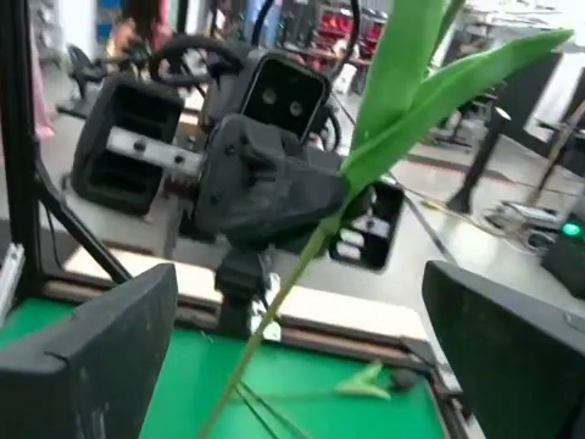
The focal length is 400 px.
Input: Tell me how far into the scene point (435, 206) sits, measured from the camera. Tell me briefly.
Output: Looking through the camera, point (435, 206) is about 3.88 m away.
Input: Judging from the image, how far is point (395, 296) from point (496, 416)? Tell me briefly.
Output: The distance of point (395, 296) from point (496, 416) is about 2.39 m.
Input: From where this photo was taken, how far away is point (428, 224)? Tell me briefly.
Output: The distance between the lens and point (428, 224) is 3.44 m.
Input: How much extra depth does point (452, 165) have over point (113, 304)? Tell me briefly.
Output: Behind point (113, 304), at a greater camera distance, sits point (452, 165), by 5.04 m.
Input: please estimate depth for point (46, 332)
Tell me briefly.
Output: In camera coordinates, point (46, 332) has a depth of 0.06 m.
